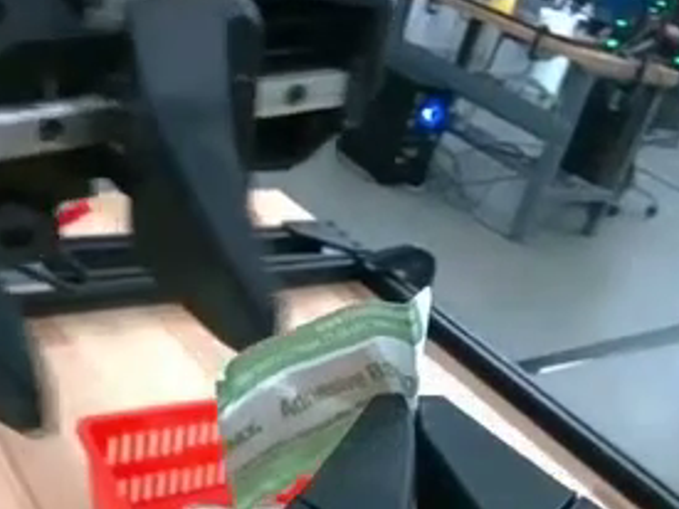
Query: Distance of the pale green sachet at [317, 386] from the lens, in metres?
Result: About 0.104 metres from the camera.
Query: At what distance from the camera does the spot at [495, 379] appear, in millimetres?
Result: About 616 millimetres from the camera.
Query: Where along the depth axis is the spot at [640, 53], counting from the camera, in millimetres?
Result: 3461 millimetres.
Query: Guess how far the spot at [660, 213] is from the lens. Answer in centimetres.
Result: It's roughly 456.3 centimetres from the lens.
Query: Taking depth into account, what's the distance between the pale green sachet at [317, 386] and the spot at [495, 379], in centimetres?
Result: Straight line: 53.3 centimetres.
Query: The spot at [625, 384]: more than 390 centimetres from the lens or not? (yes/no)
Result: no
